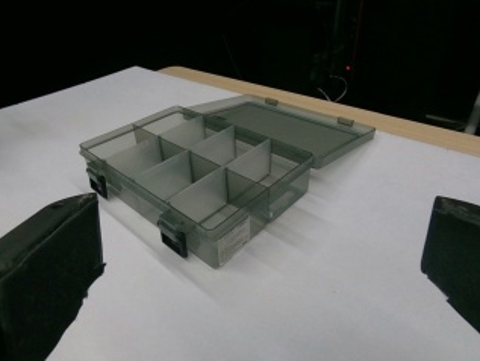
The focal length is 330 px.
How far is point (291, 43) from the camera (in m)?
1.252
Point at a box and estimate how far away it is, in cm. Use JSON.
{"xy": [173, 172], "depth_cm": 30.7}
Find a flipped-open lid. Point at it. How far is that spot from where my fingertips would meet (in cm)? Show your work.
Where the fingertips would meet: at (253, 204), depth ≈ 11.2 cm
Flipped-open lid: at (326, 135), depth ≈ 38.7 cm
Forward = object depth - fingertip depth = 38.7 - 11.2 = 27.5 cm
Right of the fingertips ≈ 10.8 cm
Down from the fingertips ≈ -6.0 cm
Distance = √(forward² + right² + down²) = √(27.5² + 10.8² + (-6.0)²) = 30.1 cm
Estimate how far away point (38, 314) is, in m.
0.063
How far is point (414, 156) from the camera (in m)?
0.339
